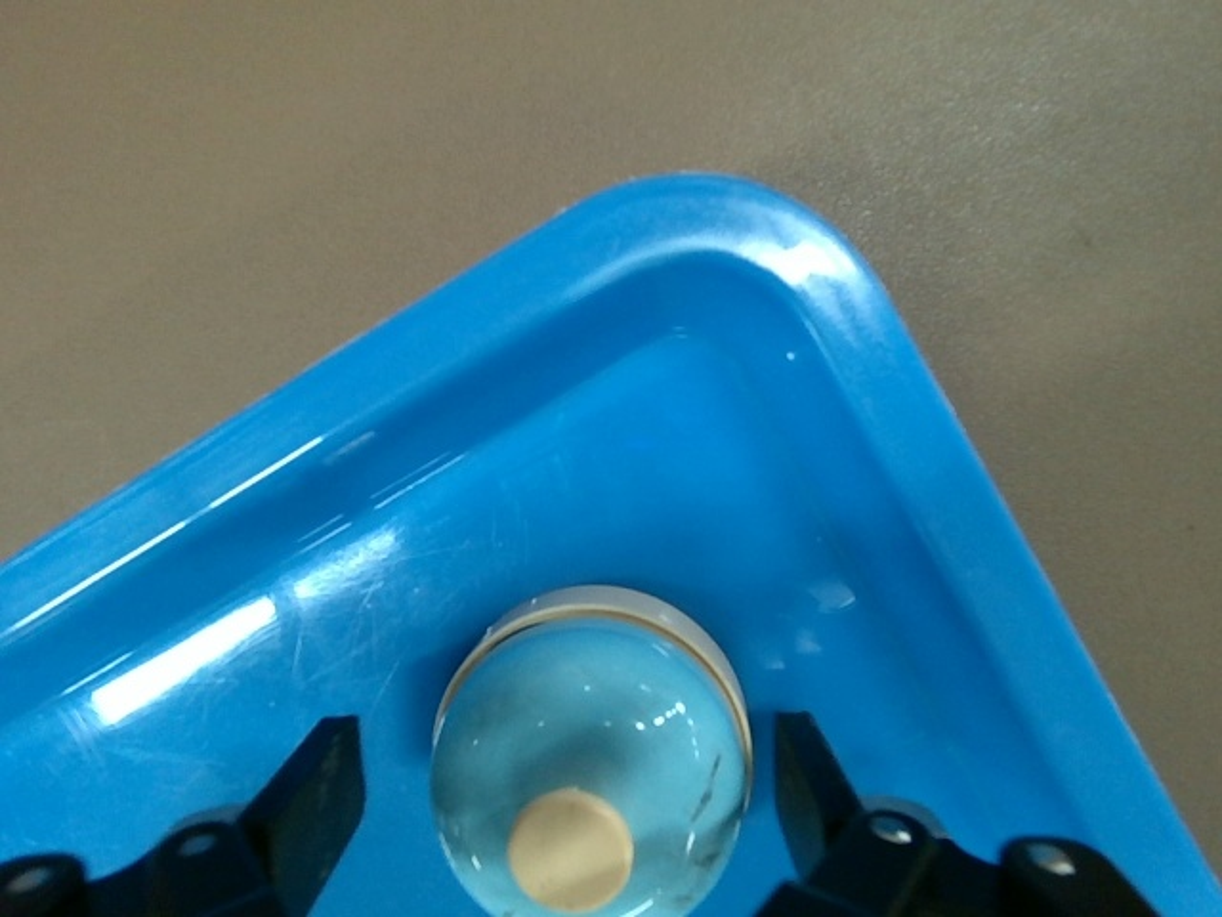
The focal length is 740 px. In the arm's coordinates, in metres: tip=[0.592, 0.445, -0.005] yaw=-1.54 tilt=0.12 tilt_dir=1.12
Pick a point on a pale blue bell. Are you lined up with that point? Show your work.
Pale blue bell: pixel (592, 746)
Where the gripper would land: (566, 730)
Offset right in the image ≈ 0.011 m
Offset up in the image ≈ 0.016 m (measured in the arm's xy plane; from this camera angle, the point appears below the landing spot)
Image right, in the arm's axes = (cos(yaw), sin(yaw)) = (cos(-1.54), sin(-1.54)) = (0.031, -1.000)
Image up, in the arm's axes = (-sin(yaw), cos(yaw)) = (1.000, 0.031)
Move = offset right · image right + offset up · image up = 0.011 · (0.031, -1.000) + 0.016 · (1.000, 0.031) = (0.016, -0.011) m
New position = tip + move = (0.592, 0.445) + (0.016, -0.011) = (0.608, 0.434) m
Length of the move = √(0.016² + (-0.011)²) = 0.019 m
Lined up (within 0.02 m)? 0.019 < 0.02, so yes
